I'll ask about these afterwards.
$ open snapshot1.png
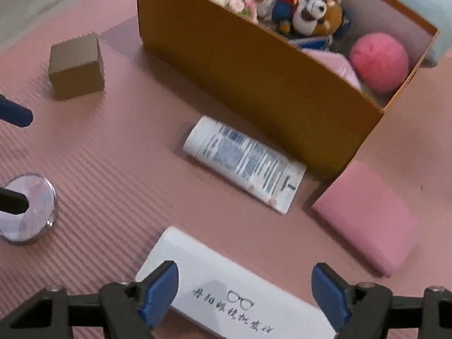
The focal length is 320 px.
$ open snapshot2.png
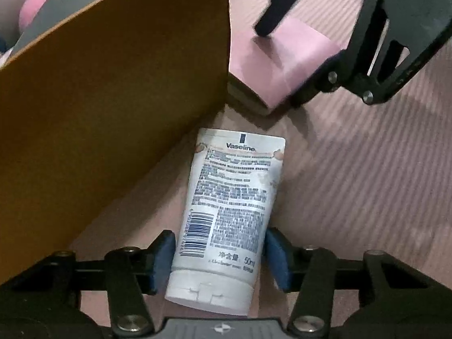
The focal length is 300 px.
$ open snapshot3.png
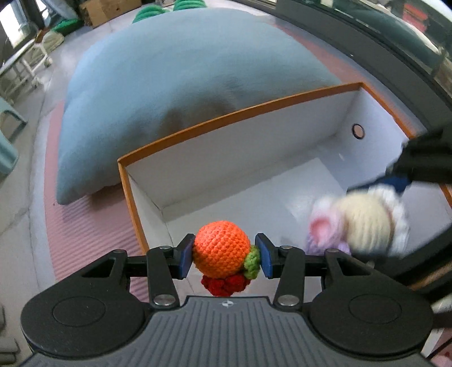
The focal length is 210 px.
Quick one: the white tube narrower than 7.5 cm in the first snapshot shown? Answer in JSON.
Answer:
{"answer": true}
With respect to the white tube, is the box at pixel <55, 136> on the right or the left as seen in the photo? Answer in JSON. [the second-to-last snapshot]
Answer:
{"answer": "left"}
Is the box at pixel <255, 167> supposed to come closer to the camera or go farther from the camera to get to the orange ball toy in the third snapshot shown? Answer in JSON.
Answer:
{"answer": "closer"}
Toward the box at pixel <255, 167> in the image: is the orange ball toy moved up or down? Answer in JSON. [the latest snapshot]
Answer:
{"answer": "up"}
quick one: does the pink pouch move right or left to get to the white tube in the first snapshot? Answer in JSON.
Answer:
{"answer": "left"}
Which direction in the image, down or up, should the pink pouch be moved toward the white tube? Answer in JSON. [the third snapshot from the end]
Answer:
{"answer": "up"}
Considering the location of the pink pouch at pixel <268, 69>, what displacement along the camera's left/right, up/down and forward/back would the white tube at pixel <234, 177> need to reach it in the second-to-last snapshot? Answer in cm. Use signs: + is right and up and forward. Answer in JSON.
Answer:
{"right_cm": 2.3, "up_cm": 7.2, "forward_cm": 5.9}
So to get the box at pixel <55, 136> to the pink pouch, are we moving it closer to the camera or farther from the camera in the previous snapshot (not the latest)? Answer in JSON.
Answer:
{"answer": "farther"}
